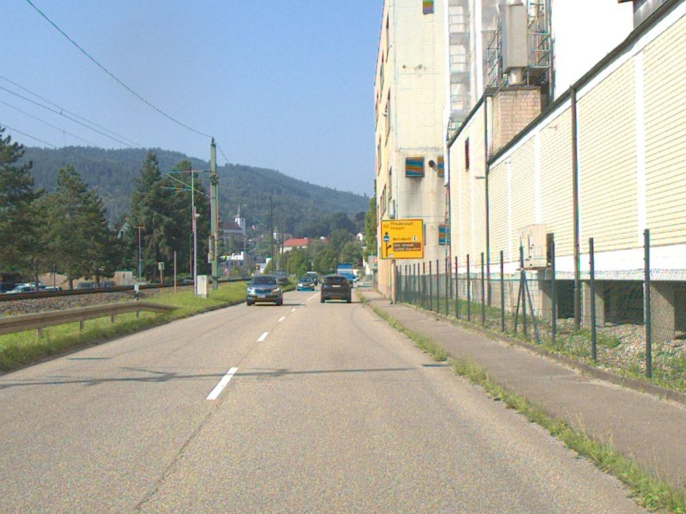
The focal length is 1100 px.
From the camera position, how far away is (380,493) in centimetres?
792

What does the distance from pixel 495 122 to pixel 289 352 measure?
17439 millimetres

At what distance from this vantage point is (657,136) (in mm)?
16869

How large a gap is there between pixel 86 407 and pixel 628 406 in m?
6.23

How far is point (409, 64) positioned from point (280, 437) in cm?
5440

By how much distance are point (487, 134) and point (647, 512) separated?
31128 millimetres

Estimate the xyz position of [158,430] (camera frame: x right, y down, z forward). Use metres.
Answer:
(-1.87, 1.67, 11.06)

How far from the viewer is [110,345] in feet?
81.6

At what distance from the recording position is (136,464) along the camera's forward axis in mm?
9080

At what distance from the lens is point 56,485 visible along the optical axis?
816 cm

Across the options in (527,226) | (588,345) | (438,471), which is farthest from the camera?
(527,226)

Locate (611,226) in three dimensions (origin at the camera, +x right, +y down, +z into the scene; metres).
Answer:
(4.87, -0.52, 19.96)

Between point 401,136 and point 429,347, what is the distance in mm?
40836

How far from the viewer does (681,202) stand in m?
15.7

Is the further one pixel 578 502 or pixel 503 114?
pixel 503 114

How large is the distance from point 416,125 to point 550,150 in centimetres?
3755

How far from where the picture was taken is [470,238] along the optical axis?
44364mm

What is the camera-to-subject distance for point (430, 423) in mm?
11723

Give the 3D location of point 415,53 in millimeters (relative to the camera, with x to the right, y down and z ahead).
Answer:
(4172, -11182, 63409)

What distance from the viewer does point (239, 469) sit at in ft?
28.6

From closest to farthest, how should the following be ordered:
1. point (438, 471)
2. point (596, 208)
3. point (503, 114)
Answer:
1. point (438, 471)
2. point (596, 208)
3. point (503, 114)

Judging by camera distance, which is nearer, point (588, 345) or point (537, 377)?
point (537, 377)

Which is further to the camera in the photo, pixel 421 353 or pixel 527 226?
pixel 527 226
